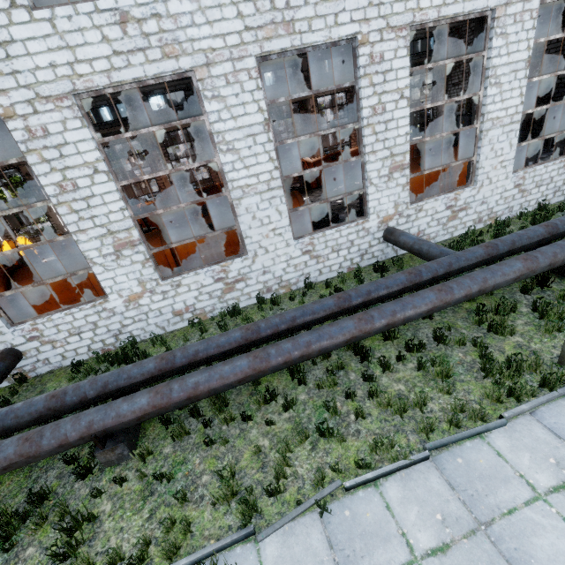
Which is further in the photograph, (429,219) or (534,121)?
(534,121)

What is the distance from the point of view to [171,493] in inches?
199

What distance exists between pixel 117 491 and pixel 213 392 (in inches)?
96.5

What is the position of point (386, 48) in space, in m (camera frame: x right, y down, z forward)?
(2.92, -6.58, 7.96)

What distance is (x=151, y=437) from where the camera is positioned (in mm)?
6184

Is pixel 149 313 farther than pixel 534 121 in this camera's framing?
No

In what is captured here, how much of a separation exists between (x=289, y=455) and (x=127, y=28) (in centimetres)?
973

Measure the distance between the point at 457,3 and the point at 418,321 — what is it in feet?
29.6

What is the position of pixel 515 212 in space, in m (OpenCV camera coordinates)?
(9.67, -2.92, 11.74)

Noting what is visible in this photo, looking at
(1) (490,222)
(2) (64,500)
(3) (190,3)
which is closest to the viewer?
(2) (64,500)

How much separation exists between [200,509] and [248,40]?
10.2m

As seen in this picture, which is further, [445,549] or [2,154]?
[2,154]

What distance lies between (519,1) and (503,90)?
7.31ft

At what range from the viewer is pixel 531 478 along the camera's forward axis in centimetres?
417

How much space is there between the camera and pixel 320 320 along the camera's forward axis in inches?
273

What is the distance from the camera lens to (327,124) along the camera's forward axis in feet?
144

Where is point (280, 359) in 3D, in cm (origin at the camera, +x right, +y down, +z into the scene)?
(-5, 159, 581)

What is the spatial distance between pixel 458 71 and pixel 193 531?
114 ft

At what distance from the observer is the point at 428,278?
7.34m

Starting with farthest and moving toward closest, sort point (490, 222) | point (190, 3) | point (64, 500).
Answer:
point (490, 222), point (190, 3), point (64, 500)

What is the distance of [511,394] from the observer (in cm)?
521

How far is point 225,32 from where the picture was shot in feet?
22.6

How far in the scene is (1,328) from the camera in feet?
27.2
